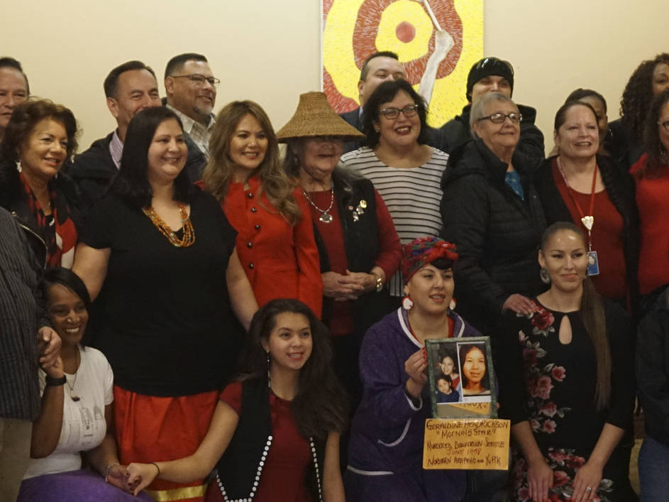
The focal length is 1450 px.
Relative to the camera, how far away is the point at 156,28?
6.50 metres

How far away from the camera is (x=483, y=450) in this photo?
464 cm

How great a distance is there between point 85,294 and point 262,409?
2.21 ft

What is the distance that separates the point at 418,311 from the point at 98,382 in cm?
107

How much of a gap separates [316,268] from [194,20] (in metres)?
2.07

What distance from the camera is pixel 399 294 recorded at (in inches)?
198

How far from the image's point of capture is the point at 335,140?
5.03 m

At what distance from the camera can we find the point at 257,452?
15.0 feet

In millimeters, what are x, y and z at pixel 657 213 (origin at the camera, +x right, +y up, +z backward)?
(1167, 136, -5222)

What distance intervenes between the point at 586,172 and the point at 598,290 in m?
0.43

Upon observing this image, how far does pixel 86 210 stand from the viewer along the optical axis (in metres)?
5.00

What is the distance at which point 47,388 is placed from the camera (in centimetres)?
425

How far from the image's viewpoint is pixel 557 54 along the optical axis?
6977 mm

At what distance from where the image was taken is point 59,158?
4694mm

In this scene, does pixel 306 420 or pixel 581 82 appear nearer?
pixel 306 420

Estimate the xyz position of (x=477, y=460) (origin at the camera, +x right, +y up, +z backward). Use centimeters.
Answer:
(46, -67, -463)

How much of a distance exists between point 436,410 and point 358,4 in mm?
2673

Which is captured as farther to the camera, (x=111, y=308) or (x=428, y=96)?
(x=428, y=96)

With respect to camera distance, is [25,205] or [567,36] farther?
[567,36]

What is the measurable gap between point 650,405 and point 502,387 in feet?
1.70

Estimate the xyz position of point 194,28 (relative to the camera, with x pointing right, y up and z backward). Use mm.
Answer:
(-628, 994, -6547)
